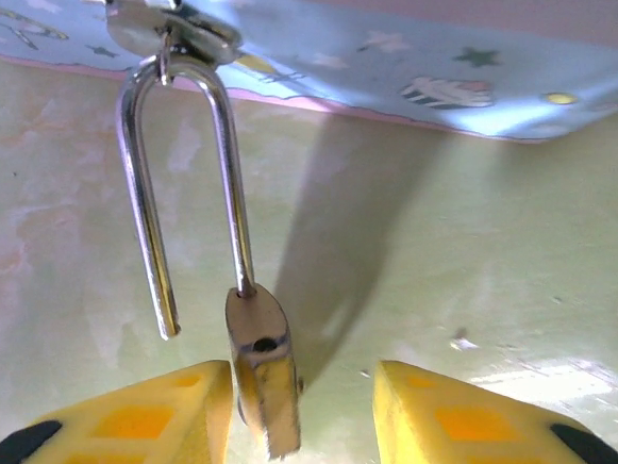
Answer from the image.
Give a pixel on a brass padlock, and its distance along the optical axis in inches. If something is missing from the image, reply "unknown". (264, 374), 3.4 inches
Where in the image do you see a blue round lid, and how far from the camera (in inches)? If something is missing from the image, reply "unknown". unknown
